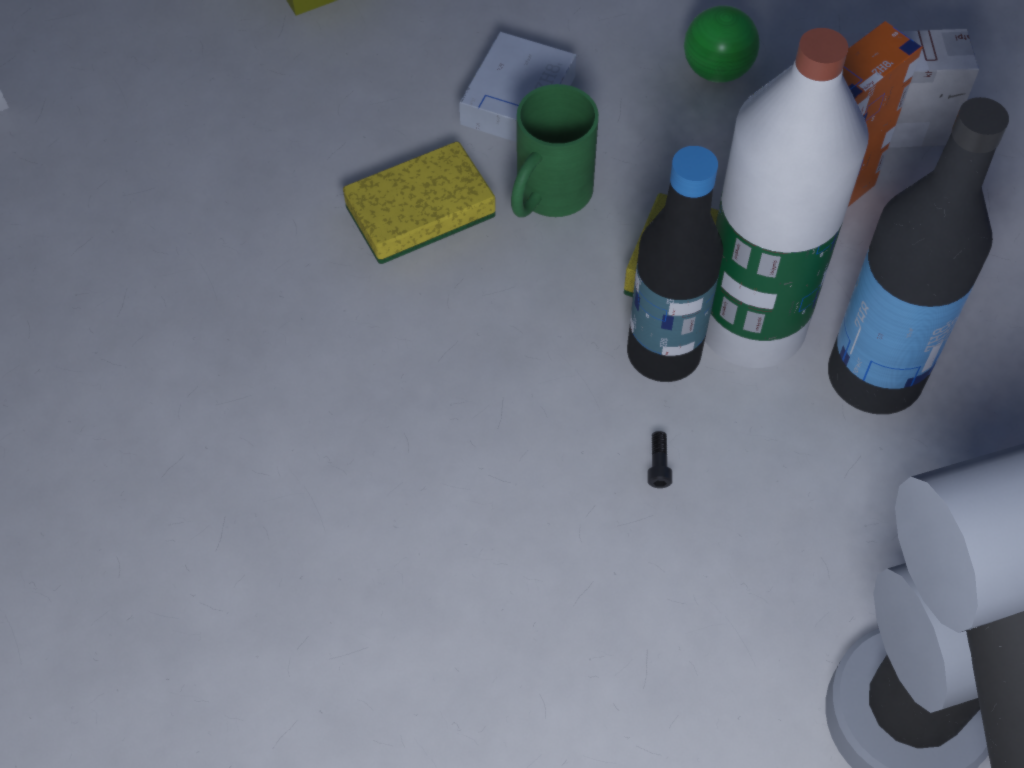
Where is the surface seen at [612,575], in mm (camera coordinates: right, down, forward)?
(73, 140, 1020)

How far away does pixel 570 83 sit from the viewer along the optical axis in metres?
1.260

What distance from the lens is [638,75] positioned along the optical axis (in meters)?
1.270

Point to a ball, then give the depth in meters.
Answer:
(721,44), 1.211 meters

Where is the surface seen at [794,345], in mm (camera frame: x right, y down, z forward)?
(222, -30, 1099)

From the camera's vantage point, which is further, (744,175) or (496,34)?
(496,34)

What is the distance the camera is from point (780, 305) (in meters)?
1.034

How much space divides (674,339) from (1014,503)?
0.383 metres

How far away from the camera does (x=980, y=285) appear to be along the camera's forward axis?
3.771 feet

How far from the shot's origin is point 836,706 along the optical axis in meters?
0.936

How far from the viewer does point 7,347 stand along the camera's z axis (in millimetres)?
1124

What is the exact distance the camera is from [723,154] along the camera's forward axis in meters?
1.222

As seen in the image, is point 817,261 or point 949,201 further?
point 817,261

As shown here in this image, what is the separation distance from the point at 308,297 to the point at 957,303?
509 millimetres

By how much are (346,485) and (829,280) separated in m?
0.430

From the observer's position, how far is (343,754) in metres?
0.954

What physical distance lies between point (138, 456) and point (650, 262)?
0.418m

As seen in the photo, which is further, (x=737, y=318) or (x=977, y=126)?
(x=737, y=318)
